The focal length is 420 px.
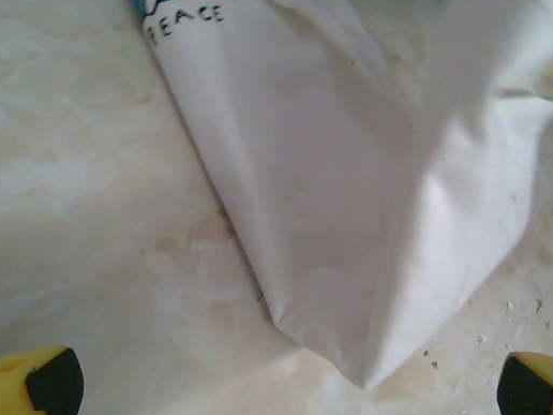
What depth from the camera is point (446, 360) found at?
244 mm

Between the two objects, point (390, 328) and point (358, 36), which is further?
point (358, 36)

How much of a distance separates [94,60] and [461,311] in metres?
0.257

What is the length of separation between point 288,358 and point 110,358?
7.8 cm

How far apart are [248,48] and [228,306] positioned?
14.1 cm

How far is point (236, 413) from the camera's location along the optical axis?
172mm

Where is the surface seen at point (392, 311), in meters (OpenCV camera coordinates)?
(0.041, 0.036, 0.145)

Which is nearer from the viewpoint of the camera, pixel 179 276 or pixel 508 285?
pixel 179 276

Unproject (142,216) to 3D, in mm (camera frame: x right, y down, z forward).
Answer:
(-59, 4, 187)

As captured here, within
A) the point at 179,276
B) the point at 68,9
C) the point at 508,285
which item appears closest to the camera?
the point at 179,276

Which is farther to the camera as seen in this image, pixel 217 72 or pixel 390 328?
pixel 217 72

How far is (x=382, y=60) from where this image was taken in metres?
0.336

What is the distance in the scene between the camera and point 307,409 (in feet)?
0.616

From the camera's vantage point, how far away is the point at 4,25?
0.626ft

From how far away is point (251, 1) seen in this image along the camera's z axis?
25.3 centimetres

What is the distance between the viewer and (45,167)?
174 millimetres

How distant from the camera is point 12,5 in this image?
197 mm

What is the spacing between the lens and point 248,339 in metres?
0.188

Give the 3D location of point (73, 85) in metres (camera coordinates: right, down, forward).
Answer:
(-0.093, -0.056, 0.196)

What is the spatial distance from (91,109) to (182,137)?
43mm

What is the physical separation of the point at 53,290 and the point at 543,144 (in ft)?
1.583

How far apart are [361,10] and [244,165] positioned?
0.226 meters

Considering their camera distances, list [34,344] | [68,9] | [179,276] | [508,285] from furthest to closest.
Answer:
[508,285]
[68,9]
[179,276]
[34,344]
